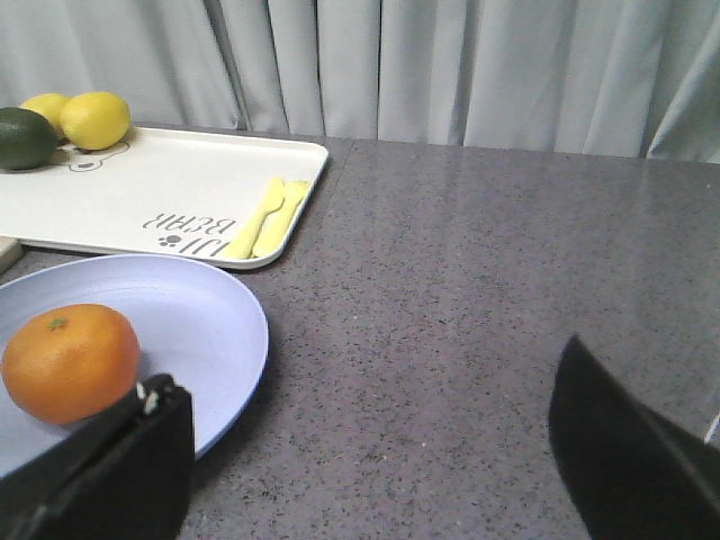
Relative to the gripper, the plate @ 198,321 is on the left.
Relative to the gripper, the orange @ 71,362 is on the left.
Counting only the direction the gripper points, the plate @ 198,321 is ahead of the jaw tips by 27.4 cm.
